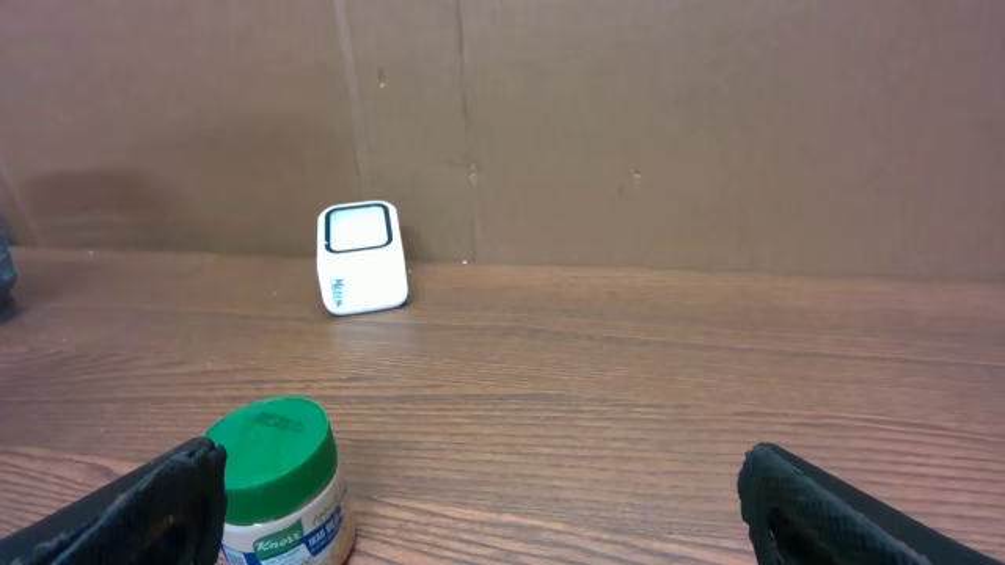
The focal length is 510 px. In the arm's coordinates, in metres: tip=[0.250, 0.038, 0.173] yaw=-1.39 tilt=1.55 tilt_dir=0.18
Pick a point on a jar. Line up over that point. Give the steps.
Jar: at (288, 523)
Spot straight below the gripper: below the image
Gap right in the image ≈ -0.107 m
Gap up in the image ≈ 0.095 m
Image right, in the arm's axes = (cos(yaw), sin(yaw)) = (cos(-1.39), sin(-1.39)) = (0.180, -0.984)
Image up, in the arm's axes = (-sin(yaw), cos(yaw)) = (0.984, 0.180)
Move = gap right × image right + gap up × image up = -0.107 × (0.180, -0.984) + 0.095 × (0.984, 0.180) = (0.074, 0.122) m
Goal = tip + move = (0.250, 0.038) + (0.074, 0.122) = (0.324, 0.160) m
Length of the move = √(0.074² + 0.122²) = 0.143 m
Lined up already (within 0.02 m)? 0.143 ≥ 0.02, so no
